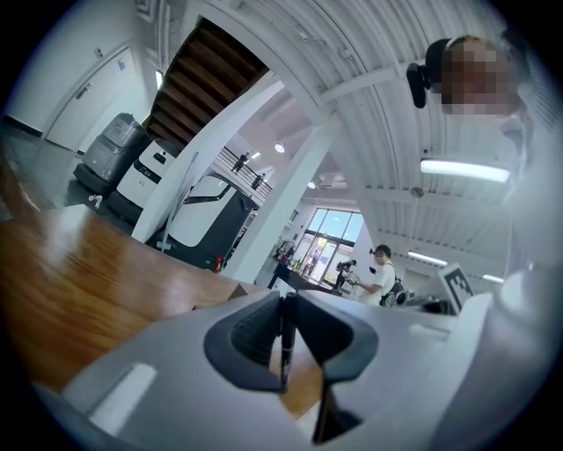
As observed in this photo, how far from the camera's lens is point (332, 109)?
136.9 centimetres

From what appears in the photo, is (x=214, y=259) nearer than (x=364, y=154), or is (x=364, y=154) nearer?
(x=214, y=259)

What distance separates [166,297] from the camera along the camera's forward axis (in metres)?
0.242

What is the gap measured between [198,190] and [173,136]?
1739 mm

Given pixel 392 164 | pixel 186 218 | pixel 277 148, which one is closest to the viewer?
pixel 186 218

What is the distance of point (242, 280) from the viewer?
103.9 centimetres

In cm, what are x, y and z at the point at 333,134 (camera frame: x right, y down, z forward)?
(65.4, -117.1, 145.3)

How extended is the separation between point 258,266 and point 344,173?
2.046 meters

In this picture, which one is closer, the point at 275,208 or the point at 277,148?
the point at 275,208

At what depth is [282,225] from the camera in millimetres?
1198

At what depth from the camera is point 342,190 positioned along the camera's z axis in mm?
6401

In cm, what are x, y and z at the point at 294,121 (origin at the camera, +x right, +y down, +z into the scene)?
(45.9, -423.1, 457.2)

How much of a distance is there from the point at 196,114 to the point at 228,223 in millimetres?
1843

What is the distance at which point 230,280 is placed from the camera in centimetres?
58.5

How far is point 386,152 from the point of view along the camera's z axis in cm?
147.5

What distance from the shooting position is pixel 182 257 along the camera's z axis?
107.4cm

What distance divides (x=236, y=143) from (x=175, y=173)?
6736 millimetres

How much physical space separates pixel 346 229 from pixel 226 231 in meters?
6.087

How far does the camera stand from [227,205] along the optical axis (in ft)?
4.279

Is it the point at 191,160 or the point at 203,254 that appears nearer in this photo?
the point at 191,160

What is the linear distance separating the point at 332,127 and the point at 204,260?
7.134 ft

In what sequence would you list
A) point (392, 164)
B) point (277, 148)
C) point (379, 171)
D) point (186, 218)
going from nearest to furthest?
point (186, 218) < point (392, 164) < point (379, 171) < point (277, 148)

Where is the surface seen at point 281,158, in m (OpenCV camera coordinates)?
(-0.052, -3.470, 6.516)
